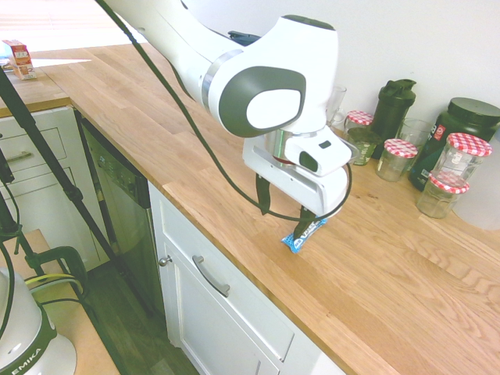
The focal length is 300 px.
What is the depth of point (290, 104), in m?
0.350
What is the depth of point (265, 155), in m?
0.512
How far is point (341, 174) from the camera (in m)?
0.432
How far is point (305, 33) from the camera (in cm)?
34.2
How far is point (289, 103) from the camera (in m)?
0.348
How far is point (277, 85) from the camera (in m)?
0.327
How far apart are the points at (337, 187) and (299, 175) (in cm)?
6.4
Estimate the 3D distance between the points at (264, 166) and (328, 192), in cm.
13.6
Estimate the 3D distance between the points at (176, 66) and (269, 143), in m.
0.164
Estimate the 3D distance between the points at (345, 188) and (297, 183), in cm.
7.3
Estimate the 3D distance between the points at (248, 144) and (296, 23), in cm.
22.4
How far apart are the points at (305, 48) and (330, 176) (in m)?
0.169
